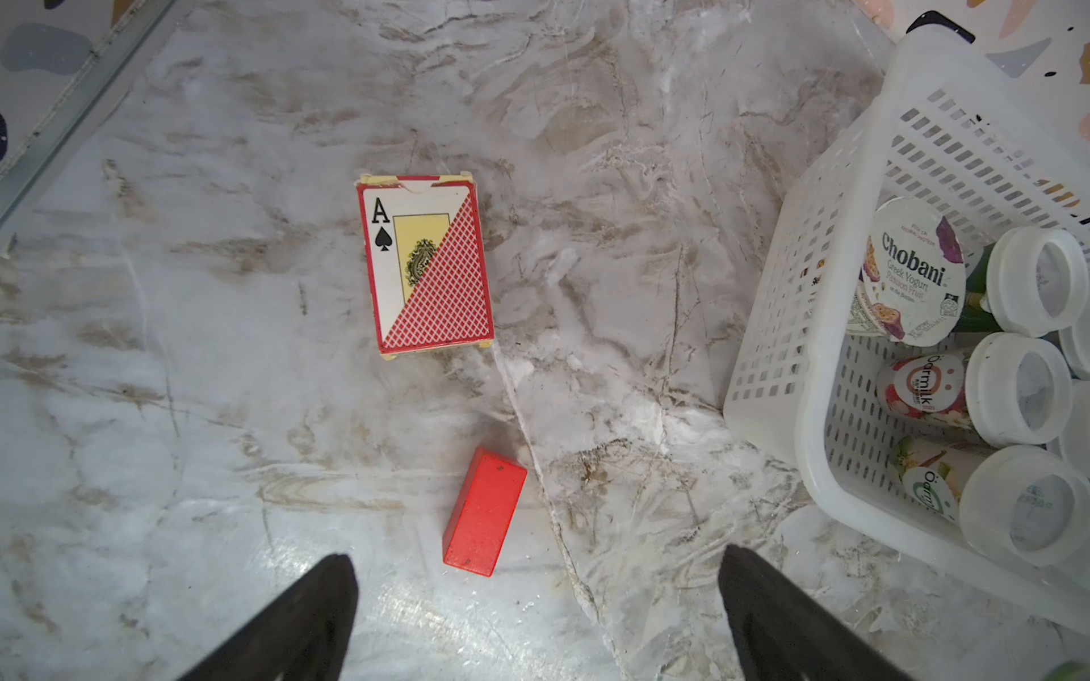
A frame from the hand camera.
Splitting the image down the middle and listing items per half, on which half's list, right or left, does the wide Chobani cup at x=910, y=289 appear? Format: JSON
=> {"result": "right"}
Suppose the picture is mirrored left-to-right. Is the wide Chobani cup then to the left or right of the small red block at x=490, y=492? Format: JSON
=> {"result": "left"}
Calling sorted(objects, key=lambda o: o.y) on pixel coordinates with y pointing down, which is first, the wide Chobani cup or the small red block at x=490, y=492? Format: JSON
=> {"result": "the wide Chobani cup"}
